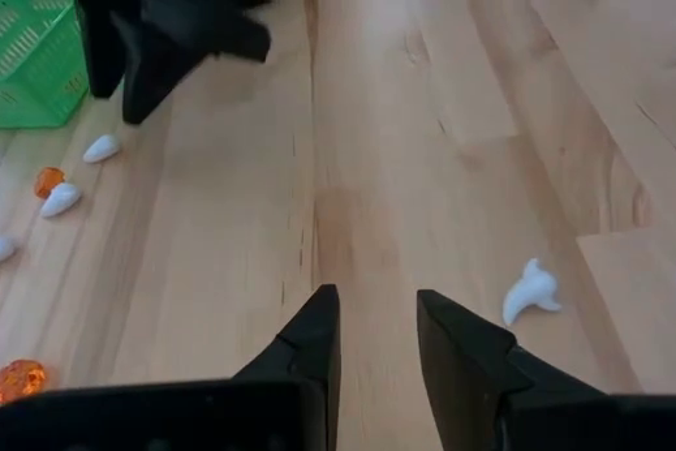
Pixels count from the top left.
1. Drawing a vertical divider line midway between the white ghost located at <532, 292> and the orange trinket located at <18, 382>, which side of it is the white ghost on, right or left?
Right.
2. If the orange trinket were stacked directly on top of the white ghost, which way would the orange trinket have to shift sideways in the image: right or left?
Right.
3. To slide the green bin located at <4, 78> away from the centre of the photo, which side of it should you push on, left or right?
Right.
